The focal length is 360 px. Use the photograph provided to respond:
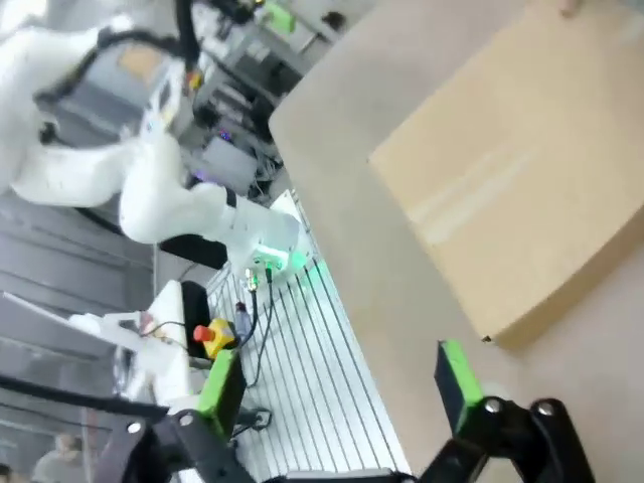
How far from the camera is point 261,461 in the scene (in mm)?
677

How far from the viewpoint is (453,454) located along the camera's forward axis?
0.087 m

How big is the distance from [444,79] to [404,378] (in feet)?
1.426

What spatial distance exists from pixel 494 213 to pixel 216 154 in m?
2.176

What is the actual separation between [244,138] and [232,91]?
30.6 cm

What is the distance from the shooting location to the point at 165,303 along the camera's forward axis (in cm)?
99.0

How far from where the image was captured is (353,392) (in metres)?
0.597

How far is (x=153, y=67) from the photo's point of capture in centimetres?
236.4

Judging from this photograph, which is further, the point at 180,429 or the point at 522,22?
the point at 522,22

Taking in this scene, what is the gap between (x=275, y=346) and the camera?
774mm

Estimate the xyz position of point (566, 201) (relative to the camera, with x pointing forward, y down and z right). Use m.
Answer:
(0.239, -0.037, 0.189)

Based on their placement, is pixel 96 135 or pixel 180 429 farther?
pixel 96 135

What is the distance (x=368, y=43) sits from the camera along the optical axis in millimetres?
671

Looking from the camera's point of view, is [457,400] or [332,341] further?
[332,341]

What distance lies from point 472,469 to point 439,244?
25.5 cm

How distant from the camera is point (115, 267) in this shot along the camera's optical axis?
120.15 inches

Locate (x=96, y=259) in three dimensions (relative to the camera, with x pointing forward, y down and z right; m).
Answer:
(2.932, 0.096, -2.101)

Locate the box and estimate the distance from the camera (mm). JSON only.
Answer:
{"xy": [523, 170], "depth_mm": 274}
